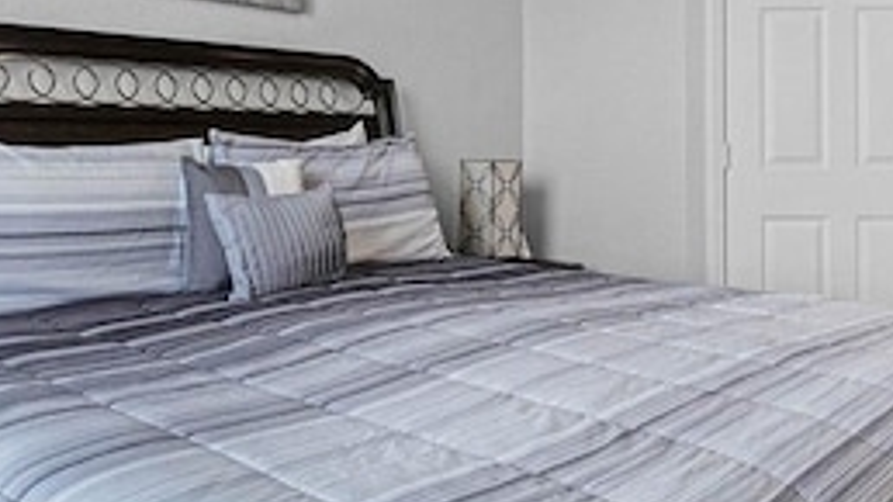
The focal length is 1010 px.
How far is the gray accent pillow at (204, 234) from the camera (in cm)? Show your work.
Endpoints: (222, 164), (222, 290)
Actual size ≈ 30.2 cm
Size in pixels = 290 - 164 = 126 px
Depth = focal length × actual size / size in pixels = 1010 × 30.2 / 126 = 242.1 cm
